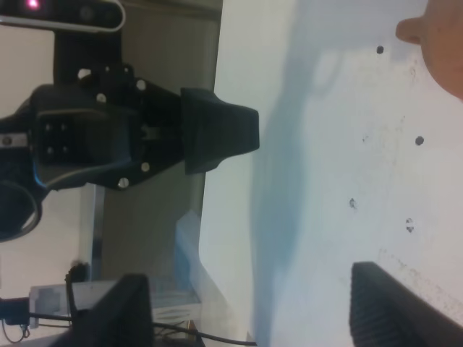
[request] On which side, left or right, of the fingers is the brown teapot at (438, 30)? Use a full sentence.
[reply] In this image, the brown teapot at (438, 30) sits on the gripper's right.
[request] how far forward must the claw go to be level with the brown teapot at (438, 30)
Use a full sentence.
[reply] The brown teapot at (438, 30) lies ahead of the gripper tips, along the gripper axis, by 0.188 m.
